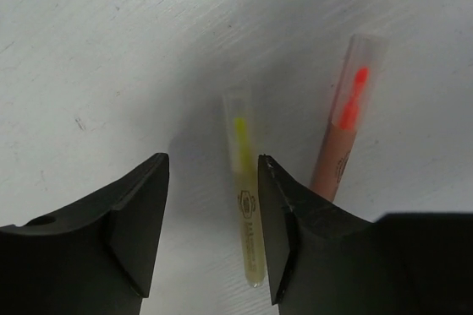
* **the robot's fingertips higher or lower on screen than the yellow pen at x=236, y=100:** lower
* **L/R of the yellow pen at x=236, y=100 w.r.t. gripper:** right
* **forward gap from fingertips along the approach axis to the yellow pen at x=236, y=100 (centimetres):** 1.9
